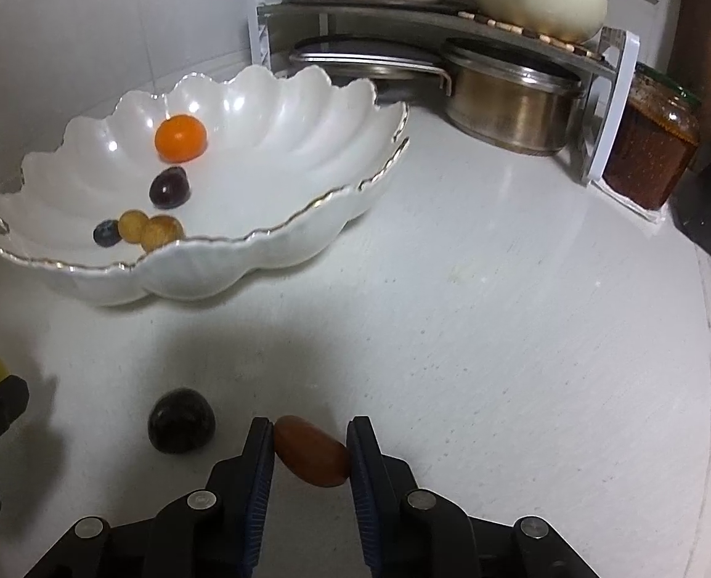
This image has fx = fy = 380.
Comparing the bowl at (x=305, y=235) with the spot at pixel (x=369, y=13), the object at greater depth is the spot at pixel (x=369, y=13).
The spot at pixel (x=596, y=506) is at a depth of 12.7 centimeters.
The spot at pixel (x=134, y=170) appears at a camera distance of 27.9 centimeters.
The camera is separated from the spot at pixel (x=522, y=432) by 15.4 centimeters.
